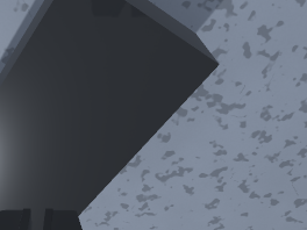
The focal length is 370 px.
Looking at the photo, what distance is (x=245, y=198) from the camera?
0.21m

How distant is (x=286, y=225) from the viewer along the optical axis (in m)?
0.23

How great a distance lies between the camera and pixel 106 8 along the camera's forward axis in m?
0.11

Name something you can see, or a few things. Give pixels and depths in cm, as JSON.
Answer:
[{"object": "block", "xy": [68, 106], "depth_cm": 12.6}]

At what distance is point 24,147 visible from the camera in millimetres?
133

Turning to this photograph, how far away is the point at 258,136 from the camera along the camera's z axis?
7.36 inches
